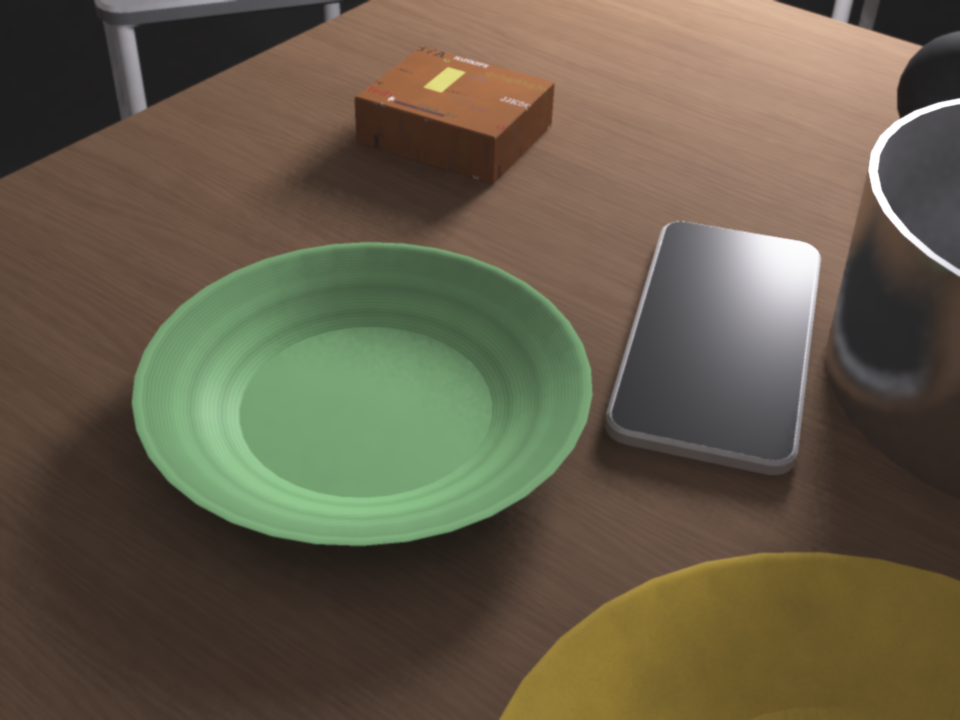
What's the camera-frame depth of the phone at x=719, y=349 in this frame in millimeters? Roughly 530 millimetres.
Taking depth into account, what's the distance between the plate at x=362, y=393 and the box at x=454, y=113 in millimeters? Roughly 199 millimetres.
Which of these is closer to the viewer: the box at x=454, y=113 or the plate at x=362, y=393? The plate.
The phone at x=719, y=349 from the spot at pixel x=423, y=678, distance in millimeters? Roughly 206 millimetres.
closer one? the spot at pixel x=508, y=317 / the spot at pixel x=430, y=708 The spot at pixel x=430, y=708.
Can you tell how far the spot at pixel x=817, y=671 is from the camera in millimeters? Roughly 404 millimetres.
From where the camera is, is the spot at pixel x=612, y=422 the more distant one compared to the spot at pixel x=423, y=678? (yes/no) Yes.
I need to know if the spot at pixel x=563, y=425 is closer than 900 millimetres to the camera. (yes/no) Yes.
